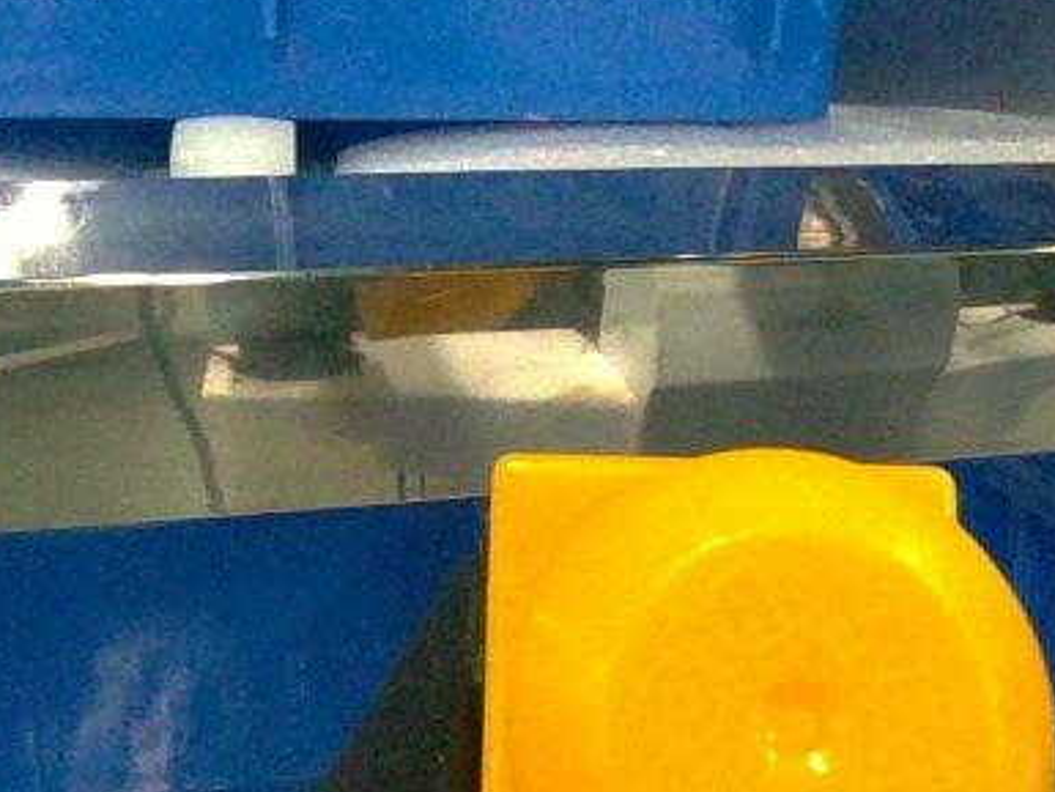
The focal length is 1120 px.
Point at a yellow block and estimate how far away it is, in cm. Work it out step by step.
Pixel: (771, 749)
Endpoints: (486, 720), (1053, 720)
Size in pixels = 1053 - 486 = 567 px
Physical size: about 3.4 cm
Depth = focal length * physical size / size in pixels = 1120 * 3.4 / 567 = 6.7 cm
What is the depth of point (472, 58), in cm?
21.9
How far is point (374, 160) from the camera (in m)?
0.21
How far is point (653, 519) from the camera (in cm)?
6.7
